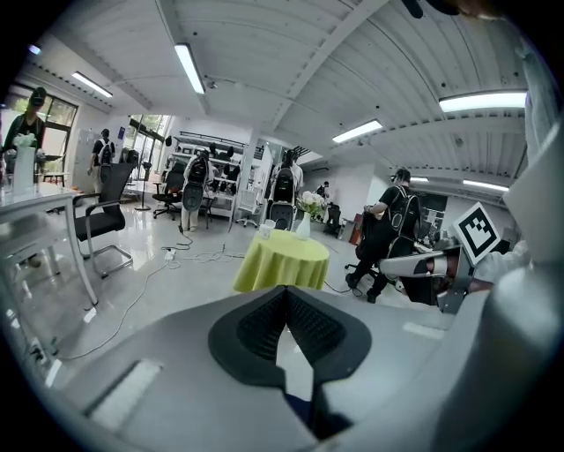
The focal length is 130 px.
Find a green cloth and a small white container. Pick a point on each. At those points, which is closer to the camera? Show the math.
Green cloth: at (283, 260), depth ≈ 64.2 cm
Small white container: at (267, 230), depth ≈ 75.9 cm
Depths: 64.2 < 75.9
Answer: green cloth
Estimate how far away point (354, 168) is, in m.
4.33
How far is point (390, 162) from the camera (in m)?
3.26
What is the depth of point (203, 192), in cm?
186.5
